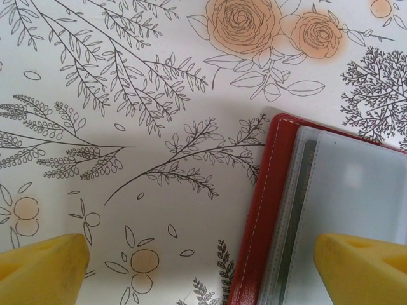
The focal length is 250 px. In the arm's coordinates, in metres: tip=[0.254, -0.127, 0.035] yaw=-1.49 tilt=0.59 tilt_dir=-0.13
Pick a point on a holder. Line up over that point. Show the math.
Holder: at (264, 209)
Spot straight below the gripper: (203, 231)
Gap right in the picture ~ 0.028 m
Gap up in the picture ~ 0.010 m
Picture right, in the arm's axes = (cos(yaw), sin(yaw)) = (cos(-1.49), sin(-1.49)) = (0.081, -0.997)
Picture up, in the arm's axes = (-sin(yaw), cos(yaw)) = (0.997, 0.081)
Move = gap right * picture right + gap up * picture up = 0.028 * (0.081, -0.997) + 0.010 * (0.997, 0.081) = (0.012, -0.027) m
Target = tip + move = (0.254, -0.127) + (0.012, -0.027) = (0.266, -0.154) m
Length of the move = sqrt(0.012**2 + (-0.027)**2) = 0.030 m
Lined up before moving (within 0.02 m)? 0.030 >= 0.02, so no
